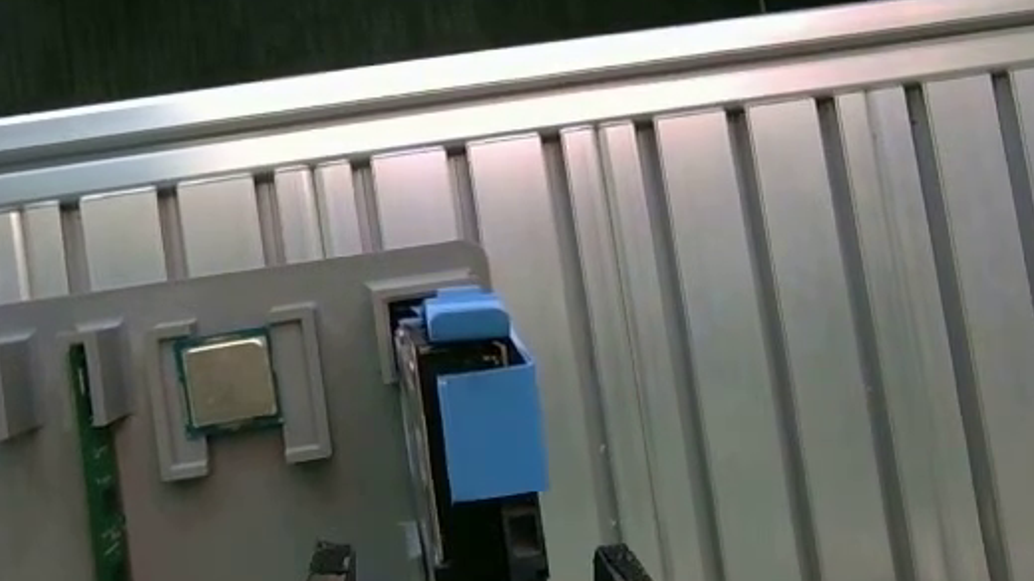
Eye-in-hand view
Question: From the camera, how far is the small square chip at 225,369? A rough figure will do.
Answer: 29 cm

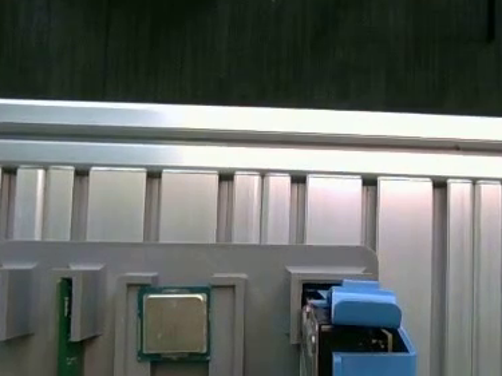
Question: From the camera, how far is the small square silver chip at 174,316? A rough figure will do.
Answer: 27 cm

